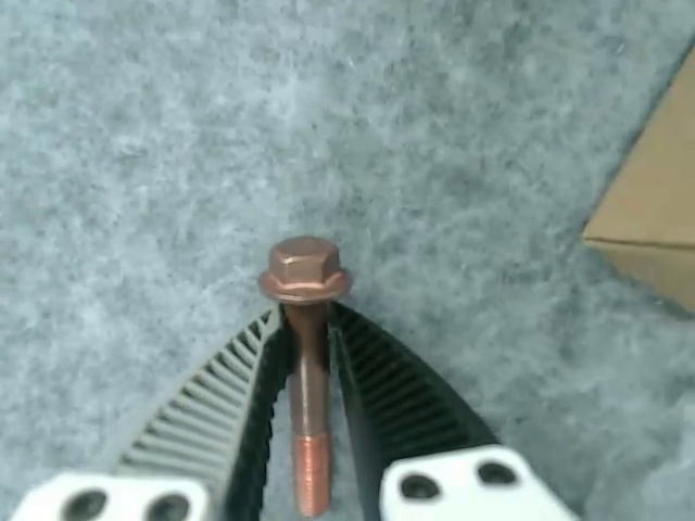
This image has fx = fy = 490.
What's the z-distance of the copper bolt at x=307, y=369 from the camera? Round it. That's 0.12 meters.
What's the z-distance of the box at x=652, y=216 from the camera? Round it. That's 0.11 meters.
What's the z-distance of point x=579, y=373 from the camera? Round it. That's 0.13 meters.
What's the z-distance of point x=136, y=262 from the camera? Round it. That's 0.12 meters.
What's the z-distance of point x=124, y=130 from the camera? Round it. That's 0.12 meters.
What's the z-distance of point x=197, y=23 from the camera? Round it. That's 0.12 meters.
